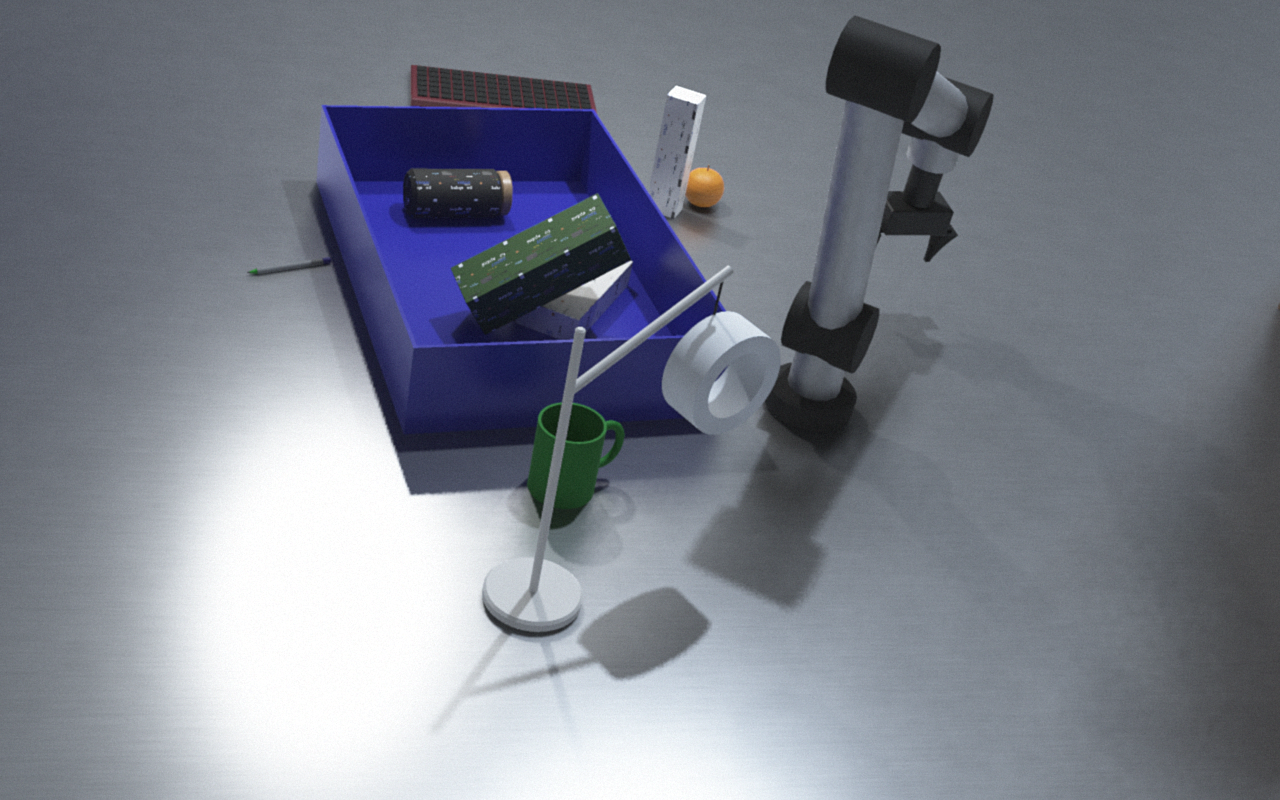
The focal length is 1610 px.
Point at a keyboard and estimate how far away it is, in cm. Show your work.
Pixel: (494, 90)
Edge pixels: (410, 85), (592, 92)
Size in the image = √((592 − 410)² + (92 − 85)²) = 182 px
Real size ≈ 30.3 cm
Depth = focal length × real size / size in the image = 1610 × 30.3 / 182 = 268.0 cm
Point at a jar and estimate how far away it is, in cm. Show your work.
Pixel: (457, 193)
Edge pixels: (403, 193), (512, 193)
Size in the image = 512 − 403 = 109 px
Real size ≈ 15.2 cm
Depth = focal length × real size / size in the image = 1610 × 15.2 / 109 = 224.5 cm
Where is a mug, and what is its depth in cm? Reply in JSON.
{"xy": [575, 454], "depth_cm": 174.8}
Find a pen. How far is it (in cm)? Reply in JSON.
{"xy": [291, 266], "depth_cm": 209.3}
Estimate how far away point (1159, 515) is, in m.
1.983
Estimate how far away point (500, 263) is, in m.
2.008
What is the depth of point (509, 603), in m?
1.629
